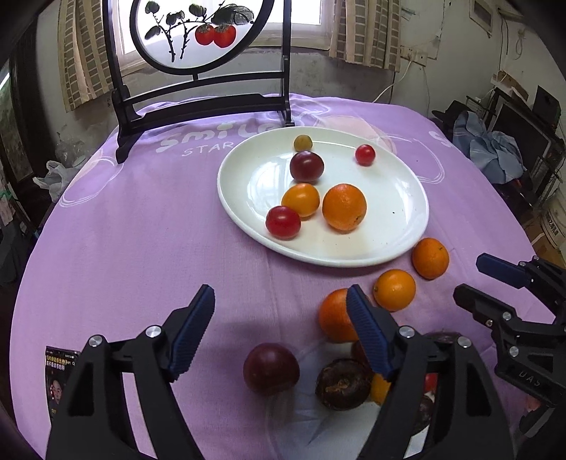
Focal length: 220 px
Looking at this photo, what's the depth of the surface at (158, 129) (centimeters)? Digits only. 39.7
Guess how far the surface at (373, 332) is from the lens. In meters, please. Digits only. 0.077
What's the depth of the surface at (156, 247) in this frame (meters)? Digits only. 0.209
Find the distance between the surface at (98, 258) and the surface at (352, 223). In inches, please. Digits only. 11.4
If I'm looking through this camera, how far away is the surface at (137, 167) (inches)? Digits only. 11.8
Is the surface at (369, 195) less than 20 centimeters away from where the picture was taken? no
